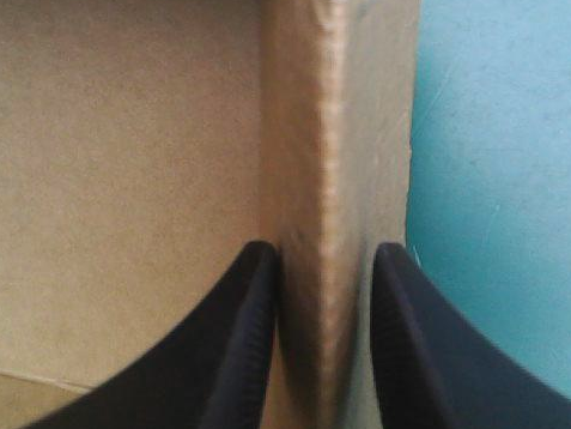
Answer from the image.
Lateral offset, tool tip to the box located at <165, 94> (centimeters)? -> left: 5.2 cm
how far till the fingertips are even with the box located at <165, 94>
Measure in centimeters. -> 8.4 cm
